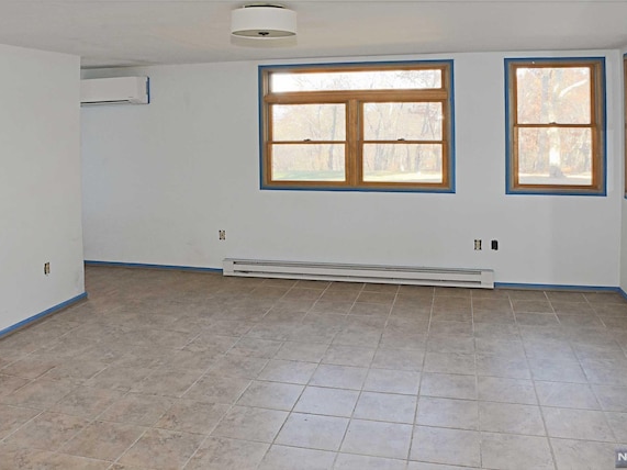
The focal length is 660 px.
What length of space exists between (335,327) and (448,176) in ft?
6.88

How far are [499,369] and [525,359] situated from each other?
27cm

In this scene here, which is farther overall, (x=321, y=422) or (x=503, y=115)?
(x=503, y=115)

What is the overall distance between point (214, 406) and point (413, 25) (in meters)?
2.79

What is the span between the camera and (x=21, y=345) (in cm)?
457

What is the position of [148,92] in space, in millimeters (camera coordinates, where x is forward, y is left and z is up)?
(6899, 1731, 1494)

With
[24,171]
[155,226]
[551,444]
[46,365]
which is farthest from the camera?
[155,226]

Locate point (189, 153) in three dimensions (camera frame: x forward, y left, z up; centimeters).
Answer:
(688, 130, 86)

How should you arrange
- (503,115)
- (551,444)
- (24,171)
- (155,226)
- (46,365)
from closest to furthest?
(551,444) < (46,365) < (24,171) < (503,115) < (155,226)

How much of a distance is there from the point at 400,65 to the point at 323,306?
2.41m

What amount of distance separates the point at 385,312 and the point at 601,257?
213 cm

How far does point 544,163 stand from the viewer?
237 inches

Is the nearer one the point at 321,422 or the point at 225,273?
the point at 321,422

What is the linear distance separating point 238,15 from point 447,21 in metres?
1.42

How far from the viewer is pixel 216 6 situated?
3667mm

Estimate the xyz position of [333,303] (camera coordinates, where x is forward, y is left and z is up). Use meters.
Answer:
(5.67, -0.17, -0.59)

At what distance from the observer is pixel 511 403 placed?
3507 mm

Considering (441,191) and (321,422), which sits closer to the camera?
(321,422)

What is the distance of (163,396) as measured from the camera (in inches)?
143

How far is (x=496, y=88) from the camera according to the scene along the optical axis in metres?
5.98

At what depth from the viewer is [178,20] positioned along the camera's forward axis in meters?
4.10

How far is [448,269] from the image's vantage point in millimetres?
6208

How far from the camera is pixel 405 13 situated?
13.0 ft
